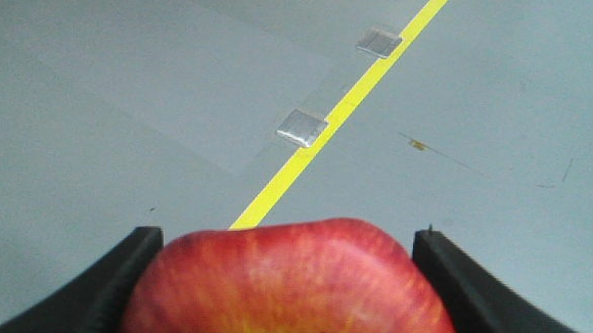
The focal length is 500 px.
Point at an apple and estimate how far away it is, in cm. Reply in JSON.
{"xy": [315, 311], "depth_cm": 9.1}
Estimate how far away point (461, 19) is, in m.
1.734
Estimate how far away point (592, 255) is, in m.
1.162
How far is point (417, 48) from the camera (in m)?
1.663
